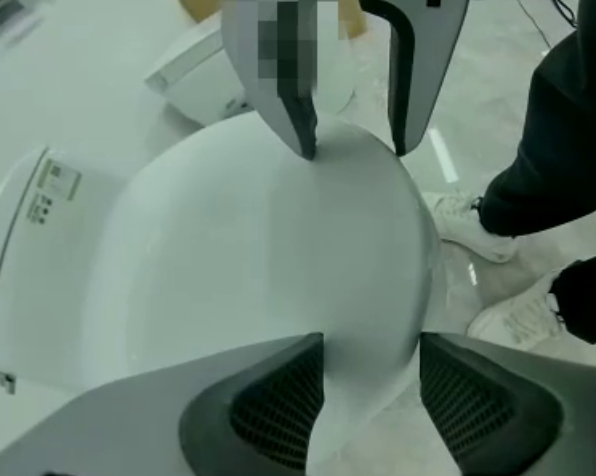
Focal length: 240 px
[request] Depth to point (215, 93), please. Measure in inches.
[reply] Depth: 32.8in.
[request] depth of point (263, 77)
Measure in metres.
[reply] Estimated at 0.113m.
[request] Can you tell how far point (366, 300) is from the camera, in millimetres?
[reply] It's 120mm away.
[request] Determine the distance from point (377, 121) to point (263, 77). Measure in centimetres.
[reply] 82.3cm or so.
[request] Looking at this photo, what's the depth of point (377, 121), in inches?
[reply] Its depth is about 31.3in.
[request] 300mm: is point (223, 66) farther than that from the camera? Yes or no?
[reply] yes
